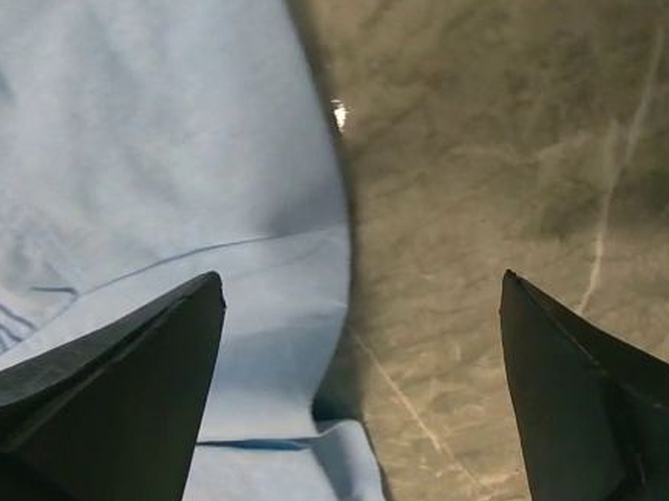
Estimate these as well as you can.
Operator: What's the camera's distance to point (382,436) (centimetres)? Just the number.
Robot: 21.5
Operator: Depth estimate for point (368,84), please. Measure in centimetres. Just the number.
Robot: 14.3
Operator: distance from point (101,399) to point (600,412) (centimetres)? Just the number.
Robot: 6.9
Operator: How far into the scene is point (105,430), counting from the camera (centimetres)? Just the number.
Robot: 9.1
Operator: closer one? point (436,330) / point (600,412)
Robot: point (600,412)
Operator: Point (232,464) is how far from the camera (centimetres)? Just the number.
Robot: 23.1
